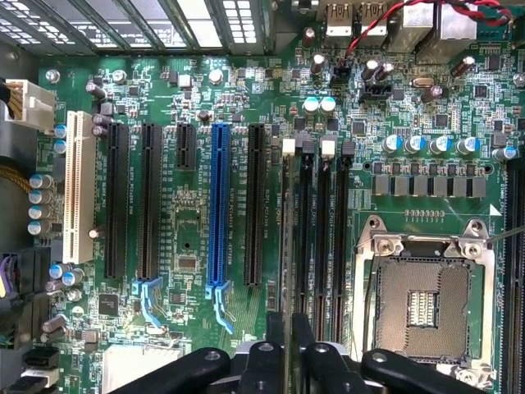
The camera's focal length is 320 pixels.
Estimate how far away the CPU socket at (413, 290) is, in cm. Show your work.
Real size: about 7.8 cm
Edge pixels: (353, 288), (493, 294)
Size in pixels = sqrt((493 - 353)^2 + (294 - 288)^2) = 140 px
Distance from the camera = focal length * real size / size in pixels = 320 * 7.8 / 140 = 17.8 cm
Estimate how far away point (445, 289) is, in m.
0.179
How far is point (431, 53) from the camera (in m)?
0.170
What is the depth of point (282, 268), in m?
0.186
